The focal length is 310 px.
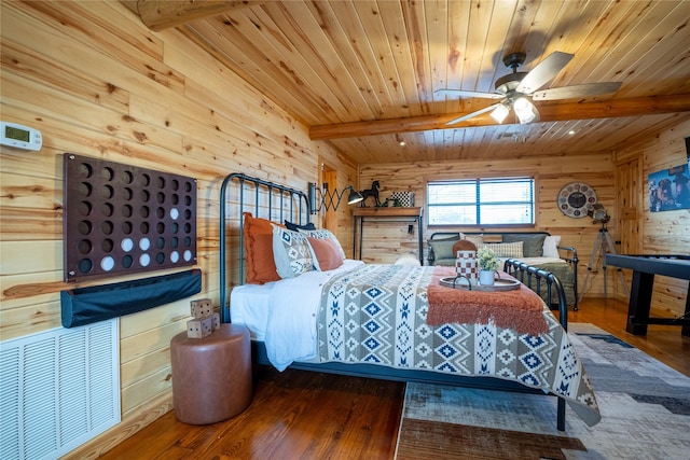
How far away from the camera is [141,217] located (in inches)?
64.9

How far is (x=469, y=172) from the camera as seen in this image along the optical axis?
541 cm

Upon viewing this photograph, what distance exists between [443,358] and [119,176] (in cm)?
193

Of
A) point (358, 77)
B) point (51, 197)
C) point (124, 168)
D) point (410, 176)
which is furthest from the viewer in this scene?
point (410, 176)

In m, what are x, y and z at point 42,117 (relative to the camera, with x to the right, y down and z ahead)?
(-1.26, -0.47, 1.28)

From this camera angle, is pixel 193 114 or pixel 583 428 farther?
pixel 193 114

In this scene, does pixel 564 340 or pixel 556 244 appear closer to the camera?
pixel 564 340

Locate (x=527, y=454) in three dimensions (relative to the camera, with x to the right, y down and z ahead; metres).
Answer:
(0.87, 1.06, 1.46)

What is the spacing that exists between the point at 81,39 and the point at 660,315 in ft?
19.4

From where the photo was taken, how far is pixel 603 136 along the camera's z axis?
160 inches

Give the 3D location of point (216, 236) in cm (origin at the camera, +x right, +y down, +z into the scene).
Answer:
(-94, 5, 225)

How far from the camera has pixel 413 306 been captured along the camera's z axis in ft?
5.73

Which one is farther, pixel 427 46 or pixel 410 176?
pixel 410 176

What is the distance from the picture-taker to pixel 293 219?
3.45 m

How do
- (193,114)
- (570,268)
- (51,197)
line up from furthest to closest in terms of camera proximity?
(570,268) > (193,114) > (51,197)

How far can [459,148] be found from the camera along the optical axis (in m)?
4.66

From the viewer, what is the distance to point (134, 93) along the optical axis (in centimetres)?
166

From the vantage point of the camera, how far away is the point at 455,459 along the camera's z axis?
4.72 feet

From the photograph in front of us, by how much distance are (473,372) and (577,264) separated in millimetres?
4120

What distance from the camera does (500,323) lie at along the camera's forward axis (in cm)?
159

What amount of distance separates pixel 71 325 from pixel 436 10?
95.6 inches

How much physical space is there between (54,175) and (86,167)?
0.12m

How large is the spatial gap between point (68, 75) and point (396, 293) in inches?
75.2
